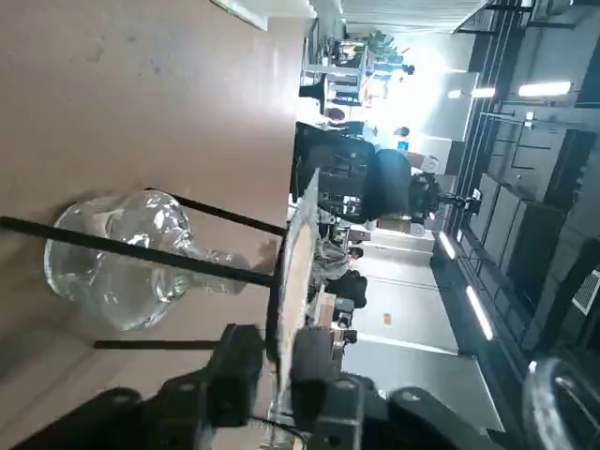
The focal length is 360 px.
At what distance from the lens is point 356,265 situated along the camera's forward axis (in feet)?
19.835

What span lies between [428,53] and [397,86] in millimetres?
709

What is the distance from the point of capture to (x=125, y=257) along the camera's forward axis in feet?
0.604

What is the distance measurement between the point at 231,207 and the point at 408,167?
1.483m

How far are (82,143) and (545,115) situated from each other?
5.872 m

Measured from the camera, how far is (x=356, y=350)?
522.8 cm

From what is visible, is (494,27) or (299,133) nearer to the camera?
(299,133)

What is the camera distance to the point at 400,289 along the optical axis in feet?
19.241

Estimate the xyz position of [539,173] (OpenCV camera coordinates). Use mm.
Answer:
(3141, -731, 4773)

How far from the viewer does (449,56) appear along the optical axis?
219.05 inches

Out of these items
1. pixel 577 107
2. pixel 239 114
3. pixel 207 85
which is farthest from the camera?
pixel 577 107

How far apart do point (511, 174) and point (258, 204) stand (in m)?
5.893

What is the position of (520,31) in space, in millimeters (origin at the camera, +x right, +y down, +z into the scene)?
(3249, -2949, 5359)

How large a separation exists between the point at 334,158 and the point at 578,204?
368.6 centimetres

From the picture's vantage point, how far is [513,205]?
5.052 meters

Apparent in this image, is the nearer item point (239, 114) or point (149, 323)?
point (149, 323)

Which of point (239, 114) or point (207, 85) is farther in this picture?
point (239, 114)

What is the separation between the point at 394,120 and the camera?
568.9 centimetres

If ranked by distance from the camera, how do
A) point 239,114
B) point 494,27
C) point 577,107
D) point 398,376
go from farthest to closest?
1. point 494,27
2. point 398,376
3. point 577,107
4. point 239,114

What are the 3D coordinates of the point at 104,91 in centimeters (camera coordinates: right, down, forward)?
(-11.6, -8.0, 21.0)

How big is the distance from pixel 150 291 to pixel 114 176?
8.7 cm

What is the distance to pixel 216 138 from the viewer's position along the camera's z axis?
14.80 inches

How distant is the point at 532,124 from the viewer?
506.3 centimetres
